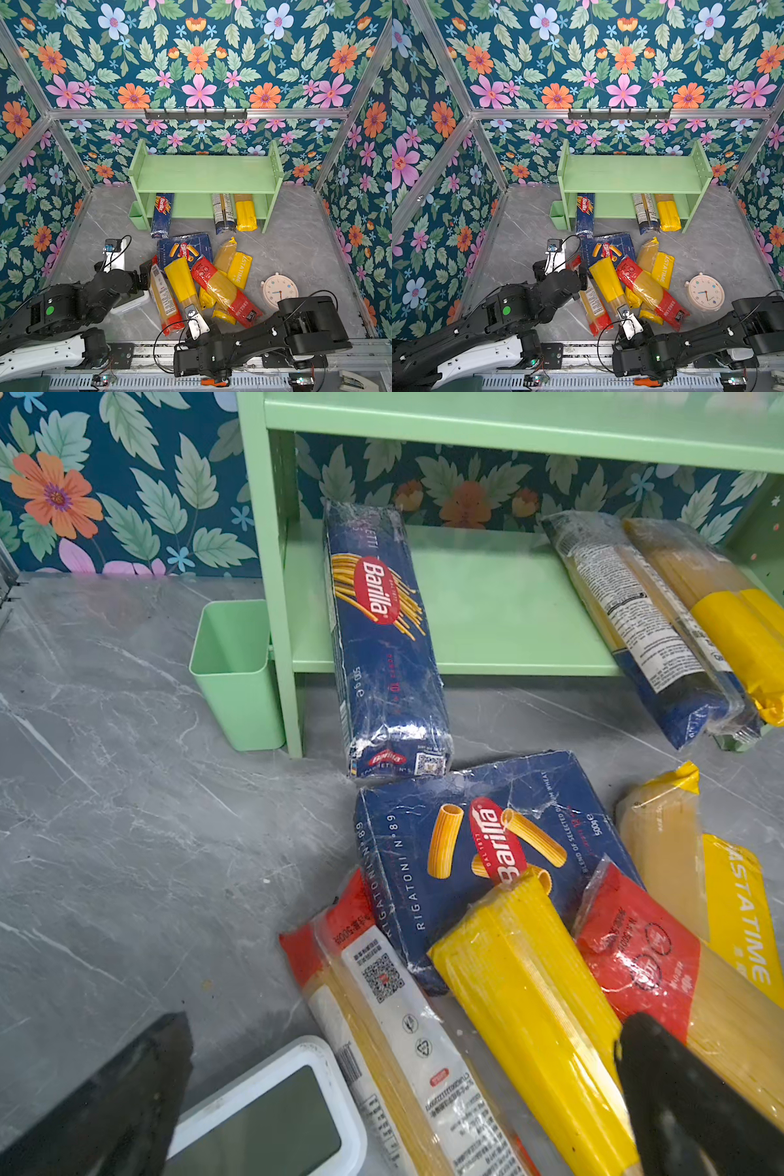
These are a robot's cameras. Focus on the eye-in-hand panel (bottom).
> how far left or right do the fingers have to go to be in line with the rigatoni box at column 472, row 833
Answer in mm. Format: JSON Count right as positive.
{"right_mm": 54}
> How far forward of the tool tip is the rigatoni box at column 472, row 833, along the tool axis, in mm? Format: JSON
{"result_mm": 233}
